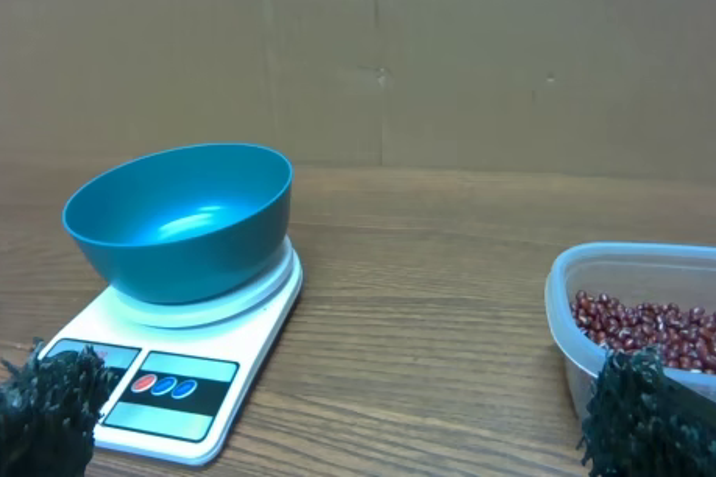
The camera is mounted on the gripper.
- Toward the bright blue bowl seen at 175,220, does the white scale seen at 189,349 need to move up or down in the image?
= up
- Is the red button at a distance of at most 5 inches from the gripper's fingertips, in a straight line? Reply YES or NO.
= NO
- in the photo, which way should the gripper shift sideways to get out of the way of the white scale seen at 189,349?
= right
- Is the bright blue bowl seen at 175,220 to the right of the parallel jaws? Reply YES or NO.
= NO
